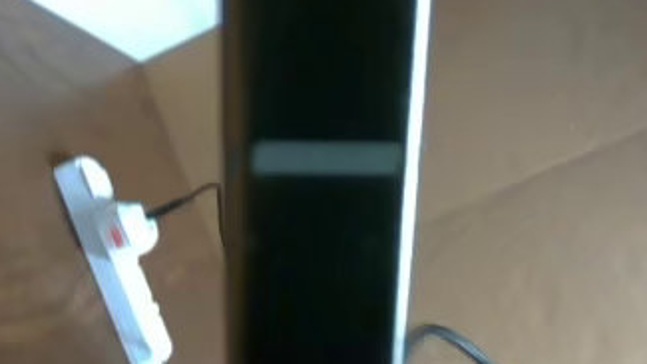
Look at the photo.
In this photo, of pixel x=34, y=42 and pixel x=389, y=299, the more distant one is pixel x=34, y=42.
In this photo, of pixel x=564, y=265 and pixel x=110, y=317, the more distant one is pixel x=564, y=265.
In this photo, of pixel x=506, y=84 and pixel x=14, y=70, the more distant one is pixel x=506, y=84.
